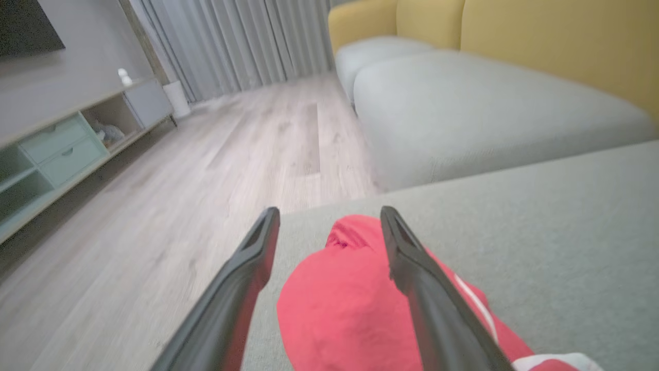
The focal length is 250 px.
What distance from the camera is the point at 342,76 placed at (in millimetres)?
1843

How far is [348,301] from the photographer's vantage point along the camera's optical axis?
159mm

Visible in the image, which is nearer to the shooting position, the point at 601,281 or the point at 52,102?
the point at 601,281

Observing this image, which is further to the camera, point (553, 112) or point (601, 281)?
point (553, 112)

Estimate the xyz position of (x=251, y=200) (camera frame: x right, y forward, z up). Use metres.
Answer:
(-0.371, 1.190, -0.017)

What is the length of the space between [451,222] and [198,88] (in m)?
3.82

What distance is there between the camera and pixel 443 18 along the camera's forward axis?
56.00 inches

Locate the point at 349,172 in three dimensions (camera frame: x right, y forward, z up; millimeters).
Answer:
(94, 1205, 114)

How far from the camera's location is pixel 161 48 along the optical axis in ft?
9.77

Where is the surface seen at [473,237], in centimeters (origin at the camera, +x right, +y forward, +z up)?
(17.5, 30.3, -5.0)

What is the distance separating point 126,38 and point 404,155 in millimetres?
3202

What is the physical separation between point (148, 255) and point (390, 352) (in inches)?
47.41

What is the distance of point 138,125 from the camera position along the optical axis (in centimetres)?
205.3

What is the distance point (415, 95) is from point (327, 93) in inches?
70.06

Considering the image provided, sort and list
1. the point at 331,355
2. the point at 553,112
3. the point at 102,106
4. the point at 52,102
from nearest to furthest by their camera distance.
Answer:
1. the point at 331,355
2. the point at 553,112
3. the point at 52,102
4. the point at 102,106

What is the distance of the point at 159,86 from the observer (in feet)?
7.57

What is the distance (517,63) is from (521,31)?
11.1cm

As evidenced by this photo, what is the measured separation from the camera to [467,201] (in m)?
0.36

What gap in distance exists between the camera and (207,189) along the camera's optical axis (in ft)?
4.46

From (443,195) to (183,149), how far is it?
6.856ft

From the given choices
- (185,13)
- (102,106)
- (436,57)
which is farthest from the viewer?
(185,13)

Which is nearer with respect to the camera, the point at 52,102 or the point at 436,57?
the point at 436,57

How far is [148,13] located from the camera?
109.44 inches
